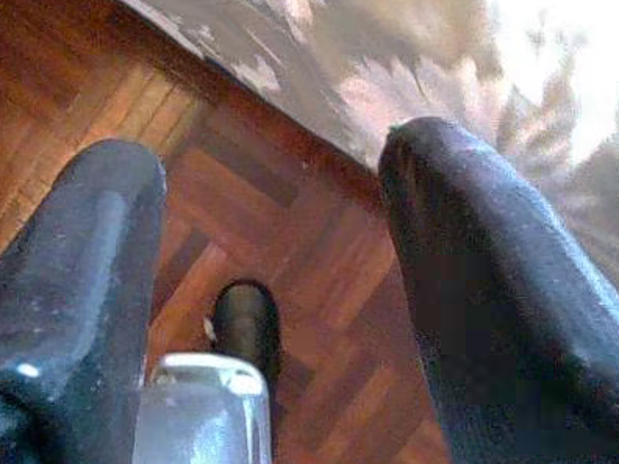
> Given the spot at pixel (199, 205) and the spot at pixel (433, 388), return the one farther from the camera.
The spot at pixel (199, 205).
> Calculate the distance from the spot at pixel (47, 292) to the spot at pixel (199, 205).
~61.8 cm.
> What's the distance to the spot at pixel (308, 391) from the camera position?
~68.9 cm.
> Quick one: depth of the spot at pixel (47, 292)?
~5.9 cm.
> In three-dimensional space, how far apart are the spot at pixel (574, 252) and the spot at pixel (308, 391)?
~64.6 cm.
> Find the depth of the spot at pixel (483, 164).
~7.8 cm.
